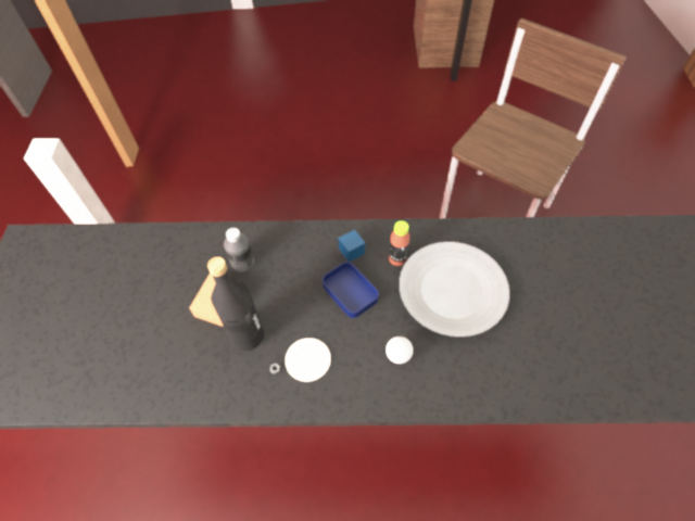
How far does the ball at pixel (400, 350) lie from the point of view of this shot?
Options: 162cm | 371cm | 107cm | 245cm
-> 107cm
I need to know if the plate at pixel (454, 289) is closer than 70cm to the camera.
Options: No | Yes
-> No
How far does the ball at pixel (400, 350) sit from the plate at pixel (454, 289)?
Options: 38cm | 23cm
-> 23cm
If I'm looking through this camera, how far away is the spot at pixel (659, 288)?
Options: 219cm | 65cm | 36cm | 120cm
-> 120cm
From where this photo was taken, how far away is the coaster at pixel (307, 359)?
Options: 111cm | 55cm
-> 111cm
